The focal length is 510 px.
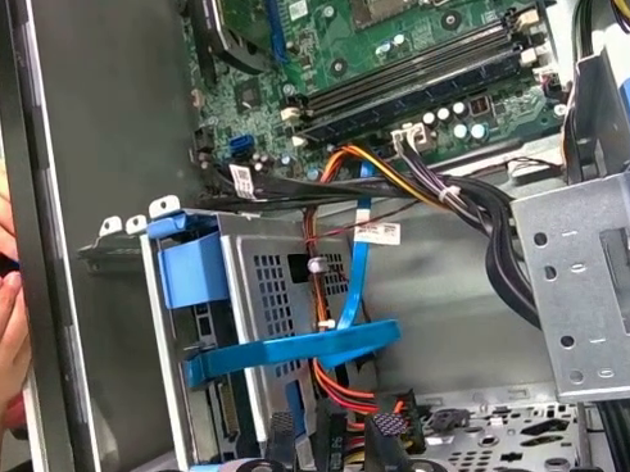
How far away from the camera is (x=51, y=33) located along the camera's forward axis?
0.860 feet

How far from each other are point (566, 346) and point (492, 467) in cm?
9.6

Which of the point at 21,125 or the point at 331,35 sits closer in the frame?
the point at 21,125

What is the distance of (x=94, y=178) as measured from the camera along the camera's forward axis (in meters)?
0.269

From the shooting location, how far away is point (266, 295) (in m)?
0.239

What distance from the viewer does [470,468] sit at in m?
0.220

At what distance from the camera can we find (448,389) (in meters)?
0.326

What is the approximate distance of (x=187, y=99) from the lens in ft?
1.279

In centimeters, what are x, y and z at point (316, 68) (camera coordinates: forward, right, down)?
(34.9, 0.1, -11.5)

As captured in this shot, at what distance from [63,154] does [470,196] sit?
0.202 m

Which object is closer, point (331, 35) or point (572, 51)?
point (572, 51)

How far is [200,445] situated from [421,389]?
16.7cm

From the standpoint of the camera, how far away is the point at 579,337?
14.6 centimetres

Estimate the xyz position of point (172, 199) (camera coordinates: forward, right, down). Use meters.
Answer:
(0.218, -0.061, -0.016)

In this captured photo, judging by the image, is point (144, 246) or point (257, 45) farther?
point (257, 45)

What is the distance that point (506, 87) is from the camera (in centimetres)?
29.4

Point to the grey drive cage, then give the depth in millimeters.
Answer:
[610,286], 143 millimeters

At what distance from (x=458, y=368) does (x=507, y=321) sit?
1.71 inches
